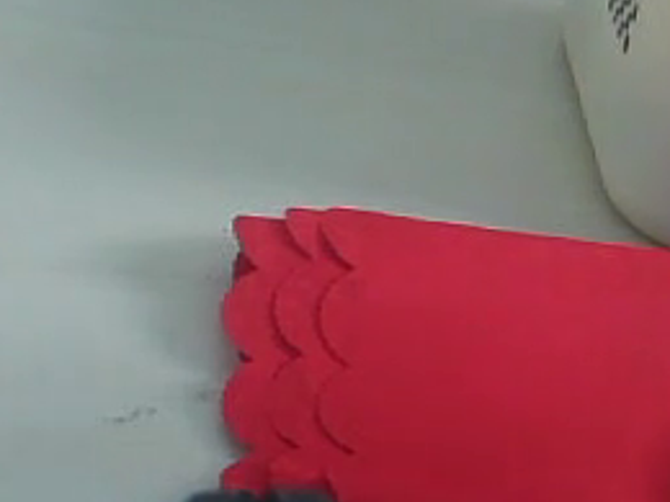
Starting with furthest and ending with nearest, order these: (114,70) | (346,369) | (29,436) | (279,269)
(114,70), (279,269), (346,369), (29,436)

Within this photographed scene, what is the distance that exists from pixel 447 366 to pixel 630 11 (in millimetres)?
168

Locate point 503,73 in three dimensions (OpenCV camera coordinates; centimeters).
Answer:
(7.7, -8.2, 58.9)

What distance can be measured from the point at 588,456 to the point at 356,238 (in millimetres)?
116

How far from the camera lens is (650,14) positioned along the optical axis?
18.06 inches

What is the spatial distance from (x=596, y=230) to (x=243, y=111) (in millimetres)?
150

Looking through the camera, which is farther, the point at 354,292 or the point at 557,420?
the point at 354,292

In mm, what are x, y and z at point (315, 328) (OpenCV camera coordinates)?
(-6, 24, 397)

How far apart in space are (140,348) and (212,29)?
0.234 m

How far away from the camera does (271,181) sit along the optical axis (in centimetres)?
48.2

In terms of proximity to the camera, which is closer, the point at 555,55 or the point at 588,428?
the point at 588,428

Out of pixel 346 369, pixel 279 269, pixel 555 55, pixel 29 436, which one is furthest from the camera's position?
pixel 555 55

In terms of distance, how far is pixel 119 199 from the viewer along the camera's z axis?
1.495 ft

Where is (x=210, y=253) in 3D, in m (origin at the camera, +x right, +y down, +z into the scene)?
(-0.043, 0.001, 0.437)

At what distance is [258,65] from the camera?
56.0 cm

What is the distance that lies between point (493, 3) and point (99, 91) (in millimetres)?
229

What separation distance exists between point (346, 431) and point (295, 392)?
0.021m

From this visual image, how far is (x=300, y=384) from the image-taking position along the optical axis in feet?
1.231

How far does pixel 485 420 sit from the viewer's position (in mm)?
372

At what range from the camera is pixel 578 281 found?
431 millimetres

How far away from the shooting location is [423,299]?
0.415 metres

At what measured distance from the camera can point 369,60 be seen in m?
0.579

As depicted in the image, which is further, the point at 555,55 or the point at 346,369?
the point at 555,55
